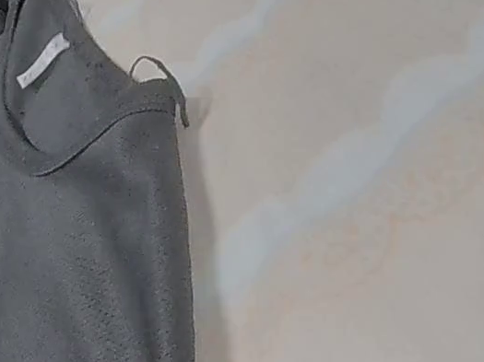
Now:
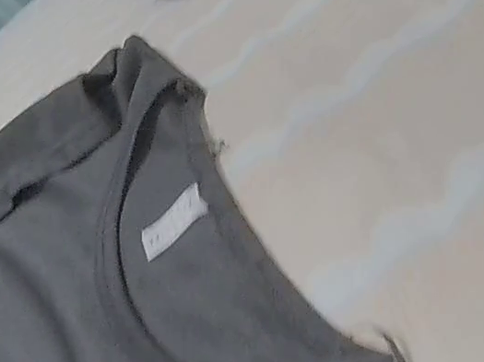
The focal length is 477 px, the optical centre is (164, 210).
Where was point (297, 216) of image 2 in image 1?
[145, 49]
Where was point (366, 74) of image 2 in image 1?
out of view
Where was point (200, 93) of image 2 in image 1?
out of view
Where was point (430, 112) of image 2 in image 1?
out of view
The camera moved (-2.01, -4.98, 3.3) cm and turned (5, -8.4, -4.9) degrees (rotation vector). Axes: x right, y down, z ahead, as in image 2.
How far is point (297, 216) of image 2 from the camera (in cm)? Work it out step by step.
In image 1: (145, 49)
Lens distortion: too large to triangulate
Depth by eye: about 15.9 cm
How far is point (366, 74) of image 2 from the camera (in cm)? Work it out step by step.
In image 1: out of view, so can't triangulate
Depth by eye: about 17.7 cm
